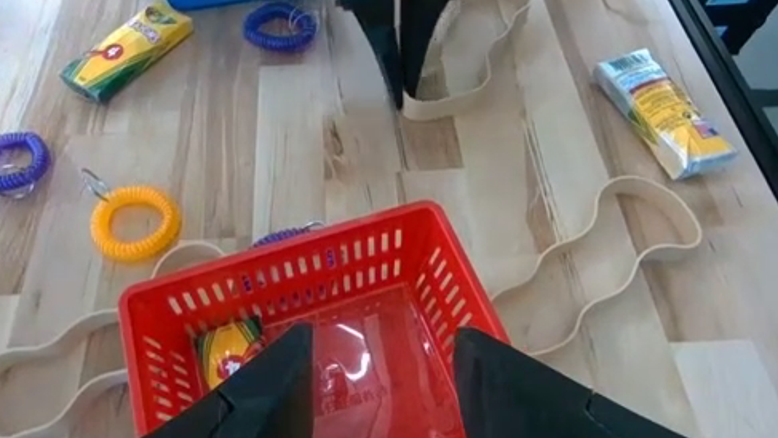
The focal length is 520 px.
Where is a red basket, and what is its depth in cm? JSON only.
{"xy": [373, 374], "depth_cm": 26.3}
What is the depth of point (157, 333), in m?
0.239
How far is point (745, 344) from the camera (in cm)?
26.5
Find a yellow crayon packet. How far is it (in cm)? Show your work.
Position in the image: (128, 50)
Edge pixels: (114, 33), (143, 70)
Span in pixels = √((143 - 114)² + (70 - 33)²) = 47 px
Physical span ≈ 3.5 cm
Depth = focal length · physical span / span in pixels = 520 · 3.5 / 47 = 38.7 cm
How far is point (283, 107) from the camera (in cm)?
35.6
